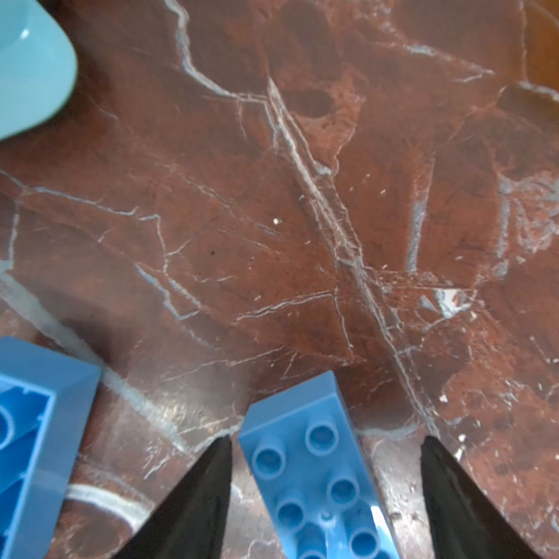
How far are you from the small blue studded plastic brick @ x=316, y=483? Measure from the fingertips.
0.007 m

